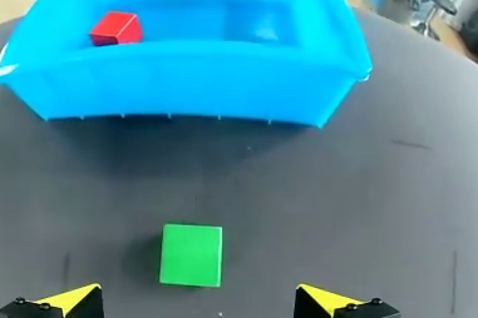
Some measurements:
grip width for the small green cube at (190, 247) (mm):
29
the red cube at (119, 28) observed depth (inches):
6.5
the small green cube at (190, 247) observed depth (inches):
5.1
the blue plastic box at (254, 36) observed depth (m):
0.195
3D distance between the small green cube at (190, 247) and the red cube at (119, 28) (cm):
17.0
